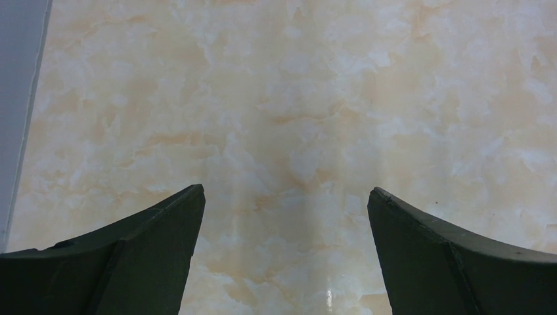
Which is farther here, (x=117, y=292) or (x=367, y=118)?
(x=367, y=118)

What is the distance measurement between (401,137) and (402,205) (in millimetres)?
133

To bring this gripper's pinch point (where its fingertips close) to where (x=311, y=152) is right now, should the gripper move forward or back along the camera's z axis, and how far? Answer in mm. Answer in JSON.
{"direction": "forward", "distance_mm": 89}

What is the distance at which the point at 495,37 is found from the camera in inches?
9.55

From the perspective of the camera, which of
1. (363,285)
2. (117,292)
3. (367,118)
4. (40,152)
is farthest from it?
(40,152)

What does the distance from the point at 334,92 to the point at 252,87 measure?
0.239ft

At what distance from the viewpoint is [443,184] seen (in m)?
0.224

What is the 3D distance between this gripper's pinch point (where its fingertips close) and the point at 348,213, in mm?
97

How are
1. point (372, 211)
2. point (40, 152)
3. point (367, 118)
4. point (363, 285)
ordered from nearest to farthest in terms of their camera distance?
point (372, 211) → point (363, 285) → point (367, 118) → point (40, 152)

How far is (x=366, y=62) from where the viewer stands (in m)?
0.249

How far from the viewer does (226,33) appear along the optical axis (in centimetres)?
26.7

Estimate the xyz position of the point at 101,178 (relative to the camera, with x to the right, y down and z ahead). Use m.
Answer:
(-0.163, 0.018, 0.252)

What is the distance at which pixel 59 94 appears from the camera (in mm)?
272

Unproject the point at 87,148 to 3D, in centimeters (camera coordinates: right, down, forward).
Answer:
(-18.0, -0.8, 25.8)

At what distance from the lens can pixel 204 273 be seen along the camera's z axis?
228 mm

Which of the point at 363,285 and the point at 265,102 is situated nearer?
the point at 363,285

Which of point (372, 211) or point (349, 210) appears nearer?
point (372, 211)

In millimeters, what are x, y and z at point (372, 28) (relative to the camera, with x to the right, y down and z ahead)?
(80, -117, 255)

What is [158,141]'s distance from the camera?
253 mm

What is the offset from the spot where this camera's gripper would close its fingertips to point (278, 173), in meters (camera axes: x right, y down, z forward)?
(-0.004, -0.006, 0.089)

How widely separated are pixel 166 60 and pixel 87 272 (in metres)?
0.246

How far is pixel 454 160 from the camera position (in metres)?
0.227

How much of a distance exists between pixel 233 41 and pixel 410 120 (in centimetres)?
17.4

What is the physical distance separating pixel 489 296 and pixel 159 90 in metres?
0.273

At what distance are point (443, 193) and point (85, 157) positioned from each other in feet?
1.019

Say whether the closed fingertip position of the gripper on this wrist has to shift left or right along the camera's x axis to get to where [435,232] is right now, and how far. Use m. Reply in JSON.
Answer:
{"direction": "right", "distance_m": 0.047}

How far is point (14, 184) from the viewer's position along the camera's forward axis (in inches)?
10.19
